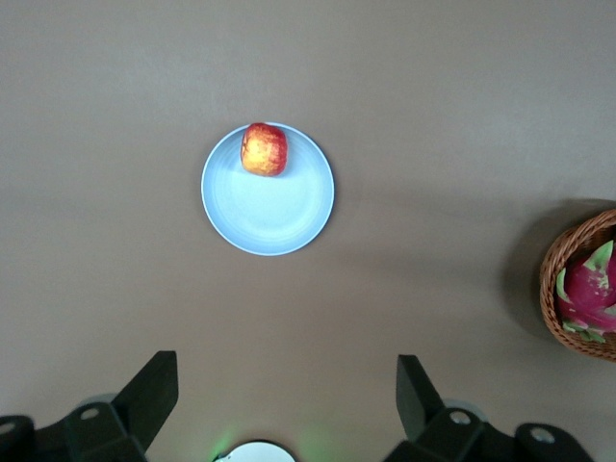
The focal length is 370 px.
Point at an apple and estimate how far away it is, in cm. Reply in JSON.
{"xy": [264, 141], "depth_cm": 51.0}
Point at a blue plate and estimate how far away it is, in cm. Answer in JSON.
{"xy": [268, 216], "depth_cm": 59.5}
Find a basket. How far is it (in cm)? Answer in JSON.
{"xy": [578, 241], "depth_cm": 53.4}
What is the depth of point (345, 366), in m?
0.662
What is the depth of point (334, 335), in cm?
64.8
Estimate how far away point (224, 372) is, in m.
0.671
